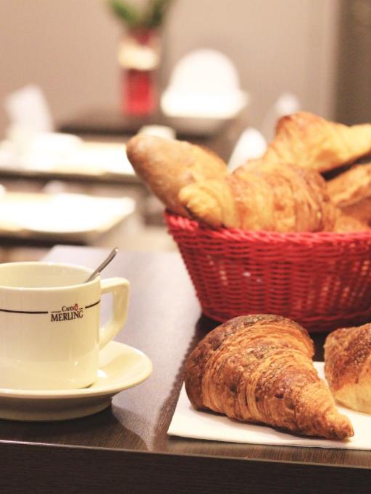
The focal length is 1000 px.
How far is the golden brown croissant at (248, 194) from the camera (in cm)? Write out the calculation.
Edge pixels: (177, 198), (329, 198)
Actual size ≈ 15.9 cm
Size in the image = 329 - 177 = 152 px
Distance from the camera = focal length · actual size / size in the image = 1000 · 15.9 / 152 = 104.6 cm
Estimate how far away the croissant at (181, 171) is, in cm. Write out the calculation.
Edge pixels: (126, 153), (186, 212)
Actual size ≈ 9.6 cm
Size in the image = √((186 - 126)² + (212 - 153)²) = 84 px
Distance from the camera = focal length · actual size / size in the image = 1000 · 9.6 / 84 = 114.3 cm
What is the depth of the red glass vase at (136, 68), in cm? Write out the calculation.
Edge pixels: (138, 31), (138, 116)
Actual size ≈ 37.2 cm
Size in the image = 116 - 31 = 85 px
Distance from the camera = focal length · actual size / size in the image = 1000 · 37.2 / 85 = 437.6 cm
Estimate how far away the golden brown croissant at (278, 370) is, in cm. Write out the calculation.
Edge pixels: (183, 381), (350, 420)
Actual size ≈ 13.5 cm
Size in the image = √((350 - 183)² + (420 - 381)²) = 171 px
Distance from the camera = focal length · actual size / size in the image = 1000 · 13.5 / 171 = 78.9 cm
